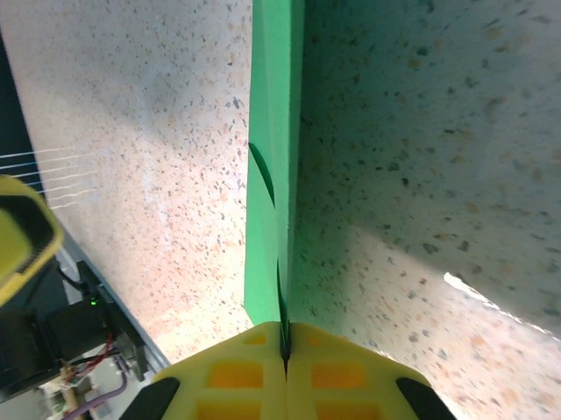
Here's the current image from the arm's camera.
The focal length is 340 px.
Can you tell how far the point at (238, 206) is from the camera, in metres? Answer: 0.169 m
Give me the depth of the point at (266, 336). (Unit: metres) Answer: 0.080 m
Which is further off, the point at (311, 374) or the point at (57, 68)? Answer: The point at (57, 68)
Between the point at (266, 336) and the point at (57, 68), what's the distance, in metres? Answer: 0.368 m
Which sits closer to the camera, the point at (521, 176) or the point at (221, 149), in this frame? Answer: The point at (521, 176)
